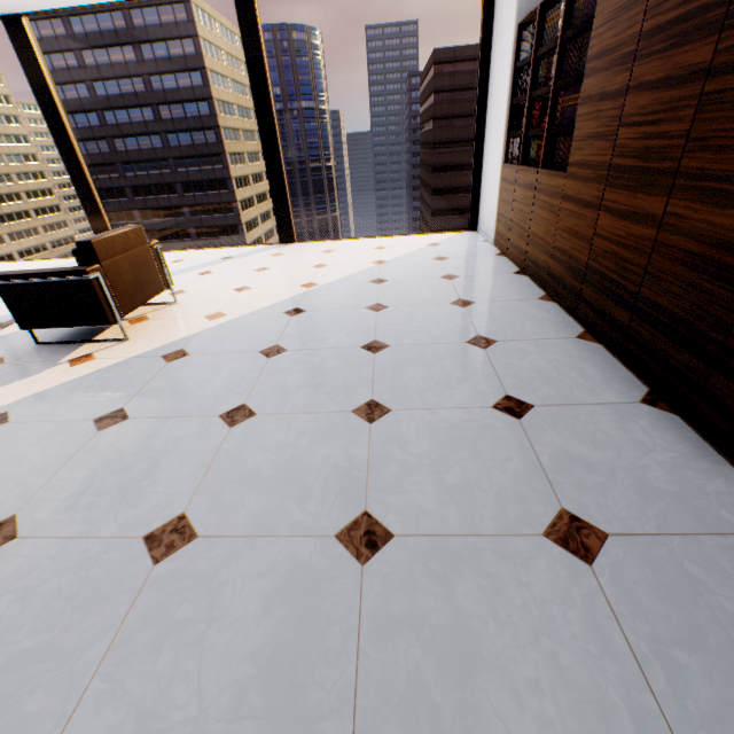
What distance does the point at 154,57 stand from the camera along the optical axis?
167 ft

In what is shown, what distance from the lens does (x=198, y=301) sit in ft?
12.5

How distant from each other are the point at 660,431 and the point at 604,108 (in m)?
1.98

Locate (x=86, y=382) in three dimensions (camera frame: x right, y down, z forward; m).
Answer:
(-1.91, 0.11, 2.50)

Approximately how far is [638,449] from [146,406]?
259 cm

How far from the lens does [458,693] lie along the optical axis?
37.5 inches

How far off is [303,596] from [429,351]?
1.71m

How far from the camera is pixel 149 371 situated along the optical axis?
258cm

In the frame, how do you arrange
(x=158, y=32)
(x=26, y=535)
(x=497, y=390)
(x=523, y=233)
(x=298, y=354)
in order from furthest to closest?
(x=158, y=32) > (x=523, y=233) > (x=298, y=354) > (x=497, y=390) > (x=26, y=535)

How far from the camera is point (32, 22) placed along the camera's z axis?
49.6 m

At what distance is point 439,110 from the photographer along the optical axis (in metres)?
51.0

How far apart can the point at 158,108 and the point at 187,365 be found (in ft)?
231

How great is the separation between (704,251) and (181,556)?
2458 millimetres

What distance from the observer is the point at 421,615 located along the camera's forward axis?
112 cm

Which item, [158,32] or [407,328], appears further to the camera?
[158,32]

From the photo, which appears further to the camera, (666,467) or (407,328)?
(407,328)

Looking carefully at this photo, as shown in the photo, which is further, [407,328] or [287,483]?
[407,328]

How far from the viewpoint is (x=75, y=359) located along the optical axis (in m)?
2.83

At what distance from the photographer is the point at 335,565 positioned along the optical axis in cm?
127

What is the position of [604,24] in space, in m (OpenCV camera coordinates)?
(1.45, -2.08, 2.23)

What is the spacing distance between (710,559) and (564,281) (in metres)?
2.17

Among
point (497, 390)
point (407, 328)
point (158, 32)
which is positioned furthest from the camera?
point (158, 32)

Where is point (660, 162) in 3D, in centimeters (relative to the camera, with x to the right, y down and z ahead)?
(146, -102, 183)
